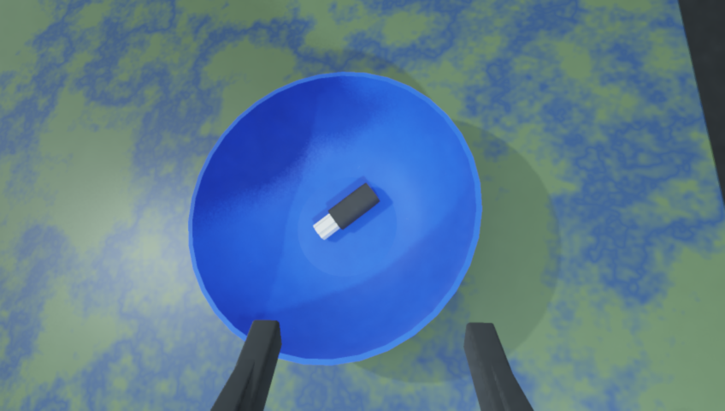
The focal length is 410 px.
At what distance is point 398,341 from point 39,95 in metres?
0.443

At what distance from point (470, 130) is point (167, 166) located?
10.23 inches

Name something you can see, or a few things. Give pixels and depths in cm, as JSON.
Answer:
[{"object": "plug", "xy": [347, 211], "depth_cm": 29.5}, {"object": "bowl", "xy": [297, 187], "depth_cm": 32.1}]

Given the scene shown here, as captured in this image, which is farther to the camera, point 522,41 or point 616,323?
point 522,41

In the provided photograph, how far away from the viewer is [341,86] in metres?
0.287

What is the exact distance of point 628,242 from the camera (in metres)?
0.266

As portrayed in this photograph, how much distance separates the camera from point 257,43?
14.95 inches

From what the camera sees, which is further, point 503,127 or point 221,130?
point 221,130

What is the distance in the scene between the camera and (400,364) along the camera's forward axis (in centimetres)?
27.3

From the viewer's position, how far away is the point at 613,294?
259 mm

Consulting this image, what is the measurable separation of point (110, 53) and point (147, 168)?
0.147 m

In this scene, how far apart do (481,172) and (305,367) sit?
7.39 inches

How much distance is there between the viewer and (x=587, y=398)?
0.246 m

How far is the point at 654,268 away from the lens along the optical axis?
0.849ft

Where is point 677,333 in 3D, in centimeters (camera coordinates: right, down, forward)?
(19.0, 7.7, 24.6)

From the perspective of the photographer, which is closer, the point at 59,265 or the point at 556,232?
the point at 556,232

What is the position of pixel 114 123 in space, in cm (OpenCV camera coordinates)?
(-23.5, -7.7, 38.7)

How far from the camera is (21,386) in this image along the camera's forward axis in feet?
1.070
